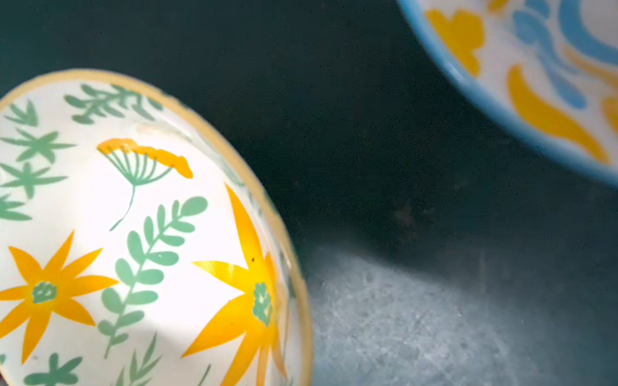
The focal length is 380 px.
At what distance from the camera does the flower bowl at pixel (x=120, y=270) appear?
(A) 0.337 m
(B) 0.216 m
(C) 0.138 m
C

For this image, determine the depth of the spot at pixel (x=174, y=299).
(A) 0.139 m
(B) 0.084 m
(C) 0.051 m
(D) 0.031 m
A

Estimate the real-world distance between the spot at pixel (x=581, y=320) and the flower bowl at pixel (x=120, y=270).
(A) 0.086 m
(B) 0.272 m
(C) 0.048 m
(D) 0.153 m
D

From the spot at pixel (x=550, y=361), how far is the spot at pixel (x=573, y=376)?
0.007 m

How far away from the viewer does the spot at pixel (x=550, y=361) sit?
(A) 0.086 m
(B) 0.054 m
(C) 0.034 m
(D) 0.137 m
D

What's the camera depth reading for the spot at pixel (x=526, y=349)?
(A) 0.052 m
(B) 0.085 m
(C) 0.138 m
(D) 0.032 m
C

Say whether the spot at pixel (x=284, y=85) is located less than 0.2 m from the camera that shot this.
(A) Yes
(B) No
A

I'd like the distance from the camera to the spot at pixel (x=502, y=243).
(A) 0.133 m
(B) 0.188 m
A

